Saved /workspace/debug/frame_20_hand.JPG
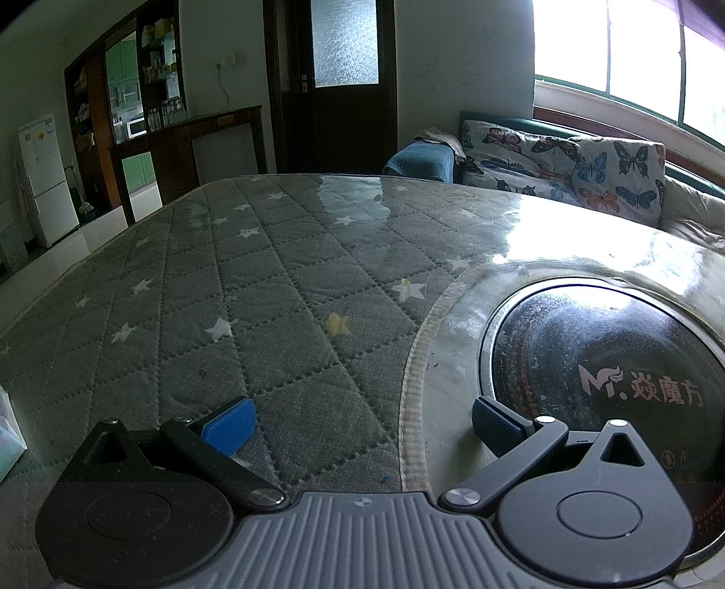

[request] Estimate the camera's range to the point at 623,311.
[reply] About 223 millimeters.
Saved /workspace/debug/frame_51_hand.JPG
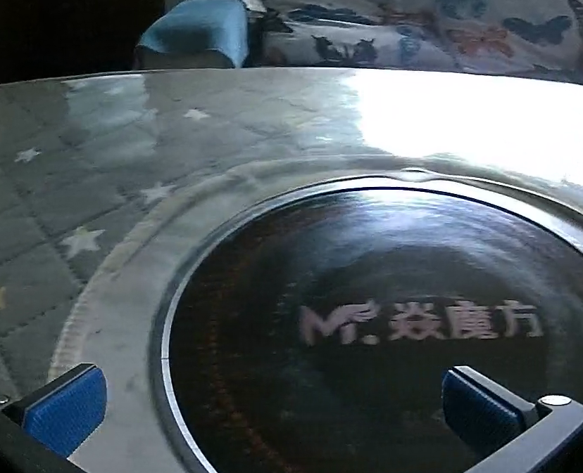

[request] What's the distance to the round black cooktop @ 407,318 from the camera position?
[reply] Its depth is about 236 millimeters.
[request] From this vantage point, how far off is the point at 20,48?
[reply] 2126 millimeters.
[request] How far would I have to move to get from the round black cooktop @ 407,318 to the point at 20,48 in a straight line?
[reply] Roughly 2490 millimeters.
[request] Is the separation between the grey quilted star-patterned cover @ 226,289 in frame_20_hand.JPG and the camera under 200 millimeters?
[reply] nope
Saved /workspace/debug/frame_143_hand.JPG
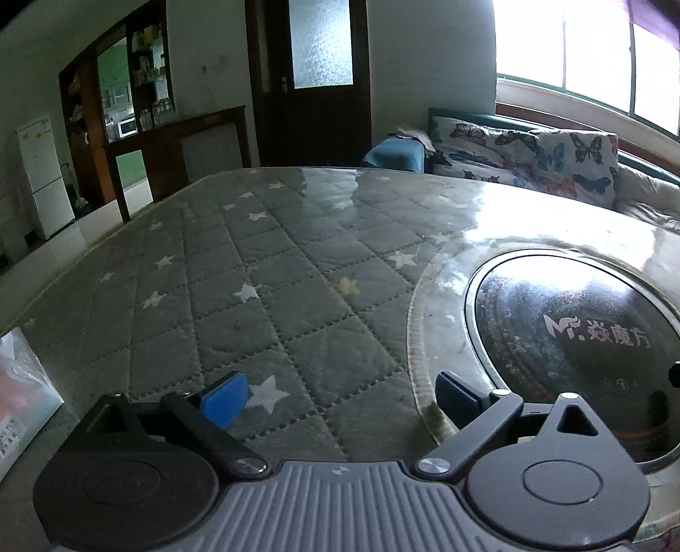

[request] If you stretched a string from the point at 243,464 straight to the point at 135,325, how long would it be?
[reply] I get 218 millimeters.
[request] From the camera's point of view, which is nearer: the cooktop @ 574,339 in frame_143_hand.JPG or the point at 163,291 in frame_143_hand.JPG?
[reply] It's the cooktop @ 574,339 in frame_143_hand.JPG.
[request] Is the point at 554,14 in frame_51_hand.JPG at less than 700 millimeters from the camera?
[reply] nope
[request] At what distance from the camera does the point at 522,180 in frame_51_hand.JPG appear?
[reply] Approximately 333 millimeters.
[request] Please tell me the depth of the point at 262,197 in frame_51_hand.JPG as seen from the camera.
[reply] It's roughly 318 millimeters from the lens.
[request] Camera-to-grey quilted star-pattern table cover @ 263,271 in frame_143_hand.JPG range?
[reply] Depth: 272 millimeters.
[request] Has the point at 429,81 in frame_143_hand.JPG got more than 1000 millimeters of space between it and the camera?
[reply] yep
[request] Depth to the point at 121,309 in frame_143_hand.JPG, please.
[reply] It's roughly 239 millimeters from the lens.
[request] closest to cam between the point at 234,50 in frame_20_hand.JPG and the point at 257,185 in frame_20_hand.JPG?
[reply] Pretty sure it's the point at 257,185 in frame_20_hand.JPG.
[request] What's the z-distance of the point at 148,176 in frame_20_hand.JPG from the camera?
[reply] The depth is 3002 millimeters.
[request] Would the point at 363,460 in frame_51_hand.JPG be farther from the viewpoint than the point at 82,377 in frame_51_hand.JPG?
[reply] yep
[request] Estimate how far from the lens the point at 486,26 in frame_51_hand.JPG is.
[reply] About 1582 millimeters.
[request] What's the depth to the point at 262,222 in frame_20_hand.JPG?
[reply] 363 millimeters from the camera.
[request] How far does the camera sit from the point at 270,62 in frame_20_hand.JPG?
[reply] It's about 1687 millimeters away.
